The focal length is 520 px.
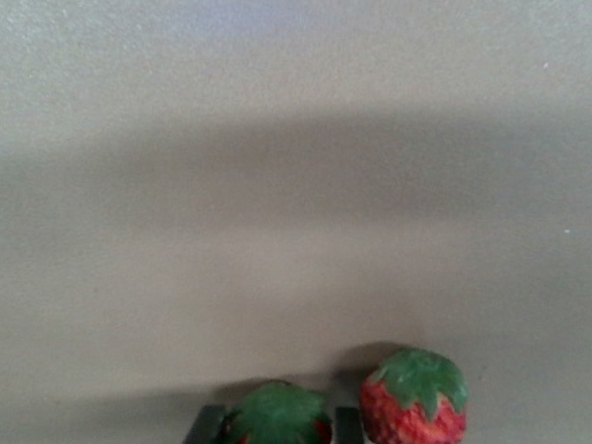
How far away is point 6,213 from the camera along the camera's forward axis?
141 millimetres

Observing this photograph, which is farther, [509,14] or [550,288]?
[550,288]

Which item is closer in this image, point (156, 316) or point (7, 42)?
point (7, 42)

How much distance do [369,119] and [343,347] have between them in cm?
7.0

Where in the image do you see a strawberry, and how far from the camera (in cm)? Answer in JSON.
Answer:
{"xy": [279, 433], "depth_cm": 14.2}

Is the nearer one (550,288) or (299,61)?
(299,61)

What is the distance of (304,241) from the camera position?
0.493 feet

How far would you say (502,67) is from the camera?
0.143m

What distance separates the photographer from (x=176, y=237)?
0.482ft

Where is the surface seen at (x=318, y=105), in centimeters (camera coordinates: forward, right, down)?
(14.1, 0.6, -3.1)

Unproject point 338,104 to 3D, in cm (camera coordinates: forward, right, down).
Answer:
(14.1, 1.2, -3.1)

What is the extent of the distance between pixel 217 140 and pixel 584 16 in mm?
106

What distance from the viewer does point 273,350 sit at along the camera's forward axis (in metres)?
0.158

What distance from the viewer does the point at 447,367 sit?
0.151m

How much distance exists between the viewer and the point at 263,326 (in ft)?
0.511

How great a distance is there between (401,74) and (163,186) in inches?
2.79

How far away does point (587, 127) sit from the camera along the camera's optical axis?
149 millimetres

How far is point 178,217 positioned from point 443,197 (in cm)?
7.6
